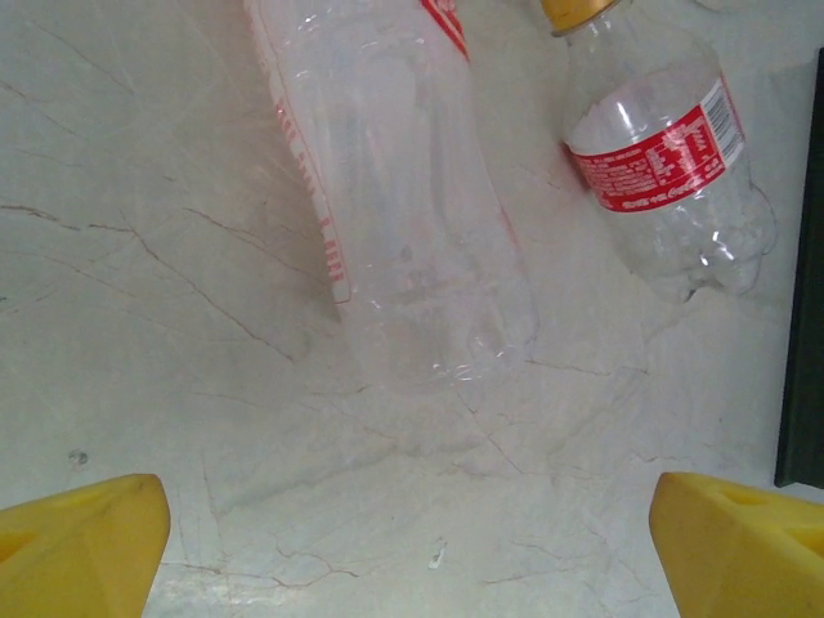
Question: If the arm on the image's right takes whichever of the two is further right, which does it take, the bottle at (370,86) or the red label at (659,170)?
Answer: The red label.

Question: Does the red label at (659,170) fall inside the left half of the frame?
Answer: No.

